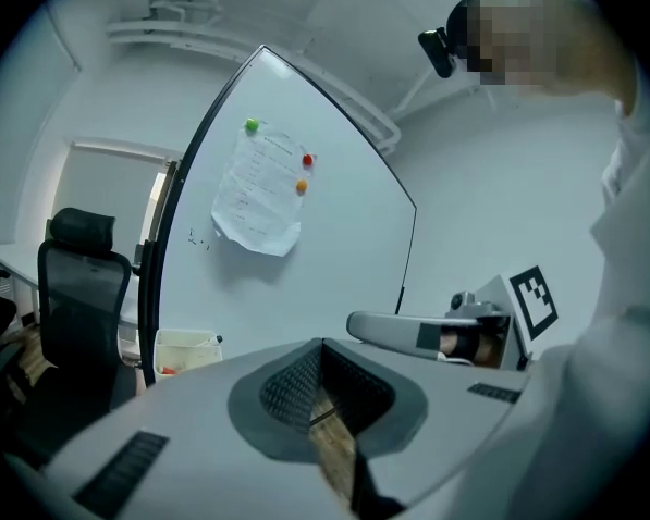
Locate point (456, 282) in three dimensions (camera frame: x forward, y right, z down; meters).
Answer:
(1.061, 0.999, 0.173)

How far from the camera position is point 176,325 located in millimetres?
247

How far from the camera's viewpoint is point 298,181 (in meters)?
0.386

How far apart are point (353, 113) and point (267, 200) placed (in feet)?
5.774

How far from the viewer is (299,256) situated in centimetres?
43.1

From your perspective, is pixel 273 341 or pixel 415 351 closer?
pixel 415 351

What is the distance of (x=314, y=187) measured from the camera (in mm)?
422

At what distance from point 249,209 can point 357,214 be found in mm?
383

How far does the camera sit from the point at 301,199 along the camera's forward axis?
400 millimetres

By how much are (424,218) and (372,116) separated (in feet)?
3.883

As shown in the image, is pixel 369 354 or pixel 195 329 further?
pixel 195 329

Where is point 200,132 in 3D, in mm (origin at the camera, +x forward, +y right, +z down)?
(217, -235, -245)

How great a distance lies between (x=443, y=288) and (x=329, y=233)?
3.786 ft

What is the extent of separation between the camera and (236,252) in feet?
1.044

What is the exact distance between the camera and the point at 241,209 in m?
0.296

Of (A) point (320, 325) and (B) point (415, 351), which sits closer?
(B) point (415, 351)

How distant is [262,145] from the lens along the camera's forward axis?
306mm
